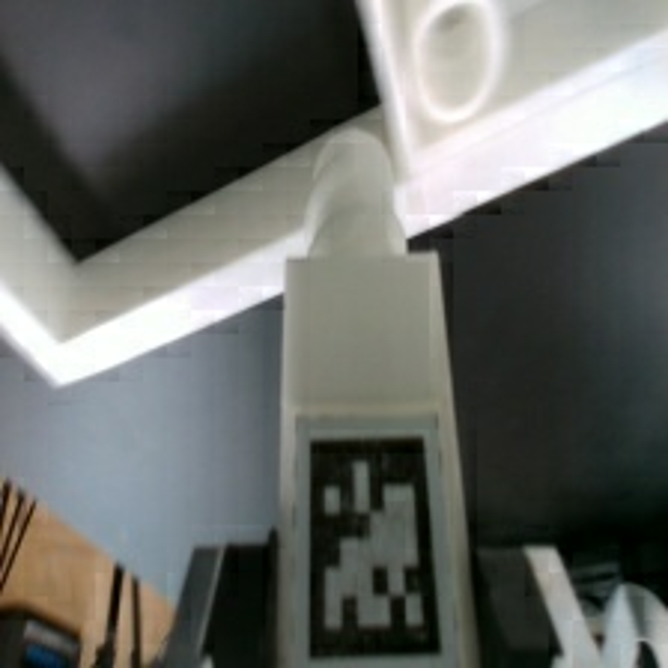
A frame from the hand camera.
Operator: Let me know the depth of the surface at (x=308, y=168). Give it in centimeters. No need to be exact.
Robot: Somewhere near 22 cm.
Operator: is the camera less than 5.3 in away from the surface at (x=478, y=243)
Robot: no
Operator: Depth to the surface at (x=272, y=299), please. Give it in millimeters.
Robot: Estimated at 278 mm.
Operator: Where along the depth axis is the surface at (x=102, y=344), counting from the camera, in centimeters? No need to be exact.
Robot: It's 24 cm away.
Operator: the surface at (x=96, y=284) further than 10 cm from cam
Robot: yes
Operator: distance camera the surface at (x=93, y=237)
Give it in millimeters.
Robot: Approximately 249 mm.
